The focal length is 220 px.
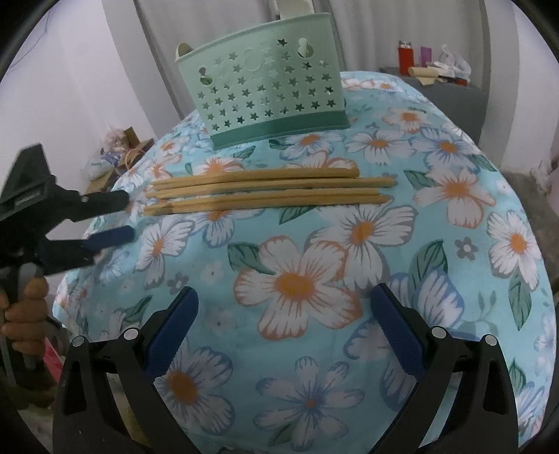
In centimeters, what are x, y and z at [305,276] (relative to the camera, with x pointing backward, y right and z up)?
(-11.9, 1.1, -2.6)

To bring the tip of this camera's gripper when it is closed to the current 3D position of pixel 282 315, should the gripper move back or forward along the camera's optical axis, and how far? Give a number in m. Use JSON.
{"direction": "back", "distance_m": 0.023}

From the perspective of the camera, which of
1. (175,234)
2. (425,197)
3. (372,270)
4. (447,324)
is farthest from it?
(175,234)

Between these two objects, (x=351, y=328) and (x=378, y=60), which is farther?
(x=378, y=60)

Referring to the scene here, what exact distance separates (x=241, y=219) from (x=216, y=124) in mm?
163

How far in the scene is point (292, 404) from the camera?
0.075 metres

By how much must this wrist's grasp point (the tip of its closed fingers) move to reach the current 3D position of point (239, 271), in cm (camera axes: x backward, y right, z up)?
(-0.1, -3.0, 1.1)

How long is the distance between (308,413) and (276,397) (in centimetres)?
1.7

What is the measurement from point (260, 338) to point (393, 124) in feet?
0.773

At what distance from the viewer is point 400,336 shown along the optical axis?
7.0 cm

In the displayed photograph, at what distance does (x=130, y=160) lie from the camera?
95.3 cm

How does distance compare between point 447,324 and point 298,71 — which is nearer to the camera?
point 447,324

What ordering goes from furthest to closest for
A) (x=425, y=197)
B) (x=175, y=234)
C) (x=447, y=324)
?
(x=175, y=234)
(x=425, y=197)
(x=447, y=324)

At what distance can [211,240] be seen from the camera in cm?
15.1

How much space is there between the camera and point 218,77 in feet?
0.630

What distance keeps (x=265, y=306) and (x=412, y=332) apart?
0.076m

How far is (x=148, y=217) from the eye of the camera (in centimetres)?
19.5

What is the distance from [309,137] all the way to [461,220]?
6.63 inches

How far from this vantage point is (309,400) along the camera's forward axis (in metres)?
0.075

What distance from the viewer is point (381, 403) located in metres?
0.065

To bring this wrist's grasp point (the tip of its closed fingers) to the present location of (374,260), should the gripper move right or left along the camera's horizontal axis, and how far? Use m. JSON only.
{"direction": "right", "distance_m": 0.050}

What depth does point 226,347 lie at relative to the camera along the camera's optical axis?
0.326 feet

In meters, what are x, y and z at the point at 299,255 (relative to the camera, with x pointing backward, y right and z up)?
(-0.129, 0.009, -0.015)

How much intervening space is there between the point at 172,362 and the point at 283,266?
0.299ft

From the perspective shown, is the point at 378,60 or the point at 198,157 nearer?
the point at 198,157

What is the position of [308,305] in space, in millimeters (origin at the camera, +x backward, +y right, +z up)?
(-107, 12, -40)

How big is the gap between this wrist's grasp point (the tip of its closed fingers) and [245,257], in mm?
34
